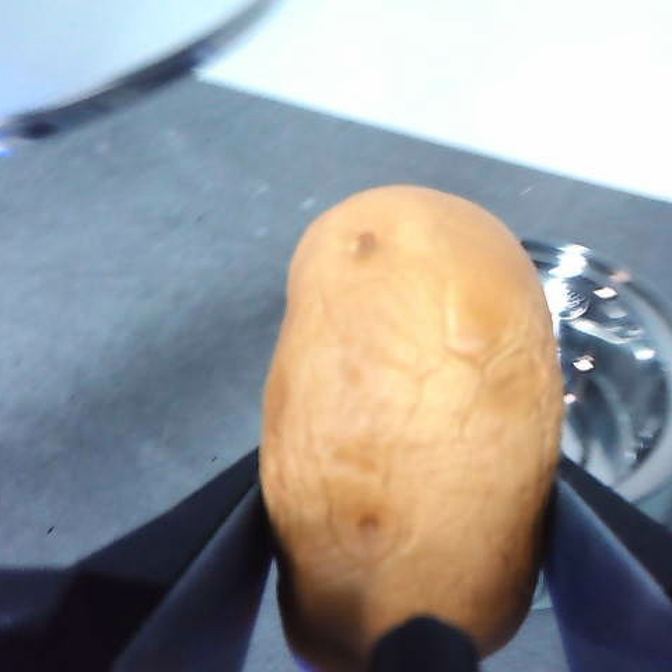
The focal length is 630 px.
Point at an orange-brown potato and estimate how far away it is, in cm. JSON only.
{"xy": [413, 420], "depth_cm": 8.7}
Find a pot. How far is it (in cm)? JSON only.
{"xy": [629, 391], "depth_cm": 44.3}
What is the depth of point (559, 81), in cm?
70.6
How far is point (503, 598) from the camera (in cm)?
9.5
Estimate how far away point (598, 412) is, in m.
0.47
